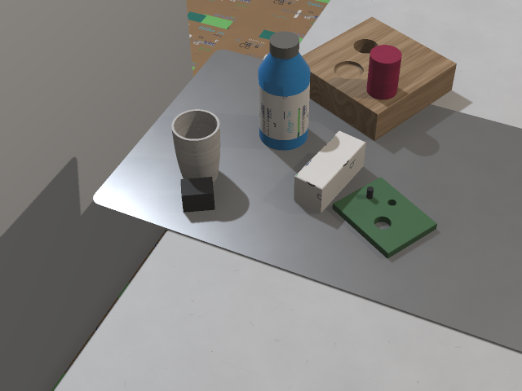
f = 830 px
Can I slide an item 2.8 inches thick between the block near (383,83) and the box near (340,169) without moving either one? No
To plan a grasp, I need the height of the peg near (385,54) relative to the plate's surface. Around 1.9 inches
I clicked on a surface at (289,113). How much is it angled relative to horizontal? Around 90 deg
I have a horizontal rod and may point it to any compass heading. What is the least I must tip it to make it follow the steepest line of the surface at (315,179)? Around 1 deg
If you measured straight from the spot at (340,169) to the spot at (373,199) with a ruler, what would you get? Around 1.8 inches
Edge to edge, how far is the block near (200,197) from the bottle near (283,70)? Around 3.6 inches
